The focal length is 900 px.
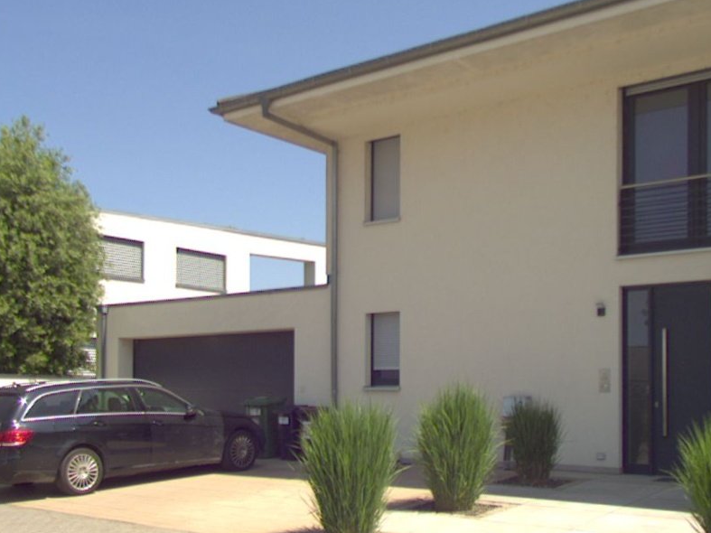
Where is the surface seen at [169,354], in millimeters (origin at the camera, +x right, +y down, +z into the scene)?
(-3930, 1794, 18691)

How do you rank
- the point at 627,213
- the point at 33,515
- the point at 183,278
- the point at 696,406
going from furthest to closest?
the point at 183,278, the point at 627,213, the point at 696,406, the point at 33,515

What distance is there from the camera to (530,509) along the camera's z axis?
9.67m

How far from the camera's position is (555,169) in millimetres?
13420

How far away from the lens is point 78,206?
783 inches

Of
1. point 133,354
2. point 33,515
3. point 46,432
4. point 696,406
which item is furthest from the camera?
point 133,354

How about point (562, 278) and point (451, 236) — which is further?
point (451, 236)

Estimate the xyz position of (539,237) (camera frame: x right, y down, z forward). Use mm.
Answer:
(2652, -394, 13443)

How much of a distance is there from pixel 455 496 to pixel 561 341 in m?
4.01

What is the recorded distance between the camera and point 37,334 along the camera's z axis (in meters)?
18.1

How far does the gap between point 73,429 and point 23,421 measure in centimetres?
65

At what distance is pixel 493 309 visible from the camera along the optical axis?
13.7 metres

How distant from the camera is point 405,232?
584 inches

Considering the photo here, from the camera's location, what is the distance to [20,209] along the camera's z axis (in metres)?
18.8

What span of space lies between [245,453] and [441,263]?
4.22 metres

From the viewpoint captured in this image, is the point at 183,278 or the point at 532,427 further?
the point at 183,278

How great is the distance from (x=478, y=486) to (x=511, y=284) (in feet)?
14.7

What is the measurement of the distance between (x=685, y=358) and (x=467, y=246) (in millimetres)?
3583

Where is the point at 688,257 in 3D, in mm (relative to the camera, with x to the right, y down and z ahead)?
(4313, -94, 12160)

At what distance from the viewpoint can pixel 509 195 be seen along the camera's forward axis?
13784 millimetres

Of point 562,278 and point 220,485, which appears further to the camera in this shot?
point 562,278

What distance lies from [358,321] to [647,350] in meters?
4.74

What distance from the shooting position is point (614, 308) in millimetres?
12644
